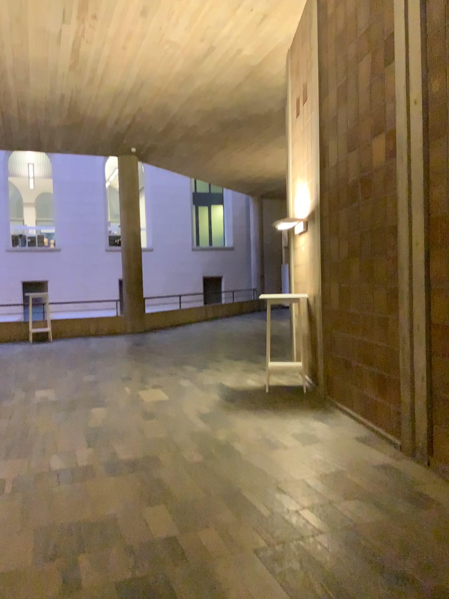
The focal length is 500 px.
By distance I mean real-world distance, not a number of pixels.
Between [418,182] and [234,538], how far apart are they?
2.68 metres

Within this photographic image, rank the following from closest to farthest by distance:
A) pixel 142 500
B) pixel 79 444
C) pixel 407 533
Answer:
pixel 407 533, pixel 142 500, pixel 79 444

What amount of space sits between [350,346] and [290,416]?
0.92m

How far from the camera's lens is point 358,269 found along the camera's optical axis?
15.6 ft

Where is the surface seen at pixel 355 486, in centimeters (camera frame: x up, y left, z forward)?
(-127, -87, 329)

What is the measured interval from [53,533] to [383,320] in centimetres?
294

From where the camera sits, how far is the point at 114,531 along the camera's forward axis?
2773 mm

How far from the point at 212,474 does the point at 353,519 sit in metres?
1.06

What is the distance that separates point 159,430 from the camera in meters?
4.52

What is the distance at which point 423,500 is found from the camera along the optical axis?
10.0ft

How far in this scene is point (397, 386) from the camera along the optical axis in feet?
13.0

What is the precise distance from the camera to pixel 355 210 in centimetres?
473

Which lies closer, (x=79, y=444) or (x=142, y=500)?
(x=142, y=500)

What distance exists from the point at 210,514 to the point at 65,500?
0.95 m

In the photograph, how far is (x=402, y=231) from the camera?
380 cm

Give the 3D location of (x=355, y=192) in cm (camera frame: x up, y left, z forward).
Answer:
(95, -124, 470)

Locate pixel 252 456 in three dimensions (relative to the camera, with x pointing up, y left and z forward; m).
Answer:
(-1.26, -0.22, 3.87)

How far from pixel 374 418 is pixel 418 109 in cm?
259

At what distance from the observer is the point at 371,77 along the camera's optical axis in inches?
166

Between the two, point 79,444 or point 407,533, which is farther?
point 79,444

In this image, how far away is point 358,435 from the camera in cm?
431

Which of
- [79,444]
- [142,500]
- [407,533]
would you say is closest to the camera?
[407,533]
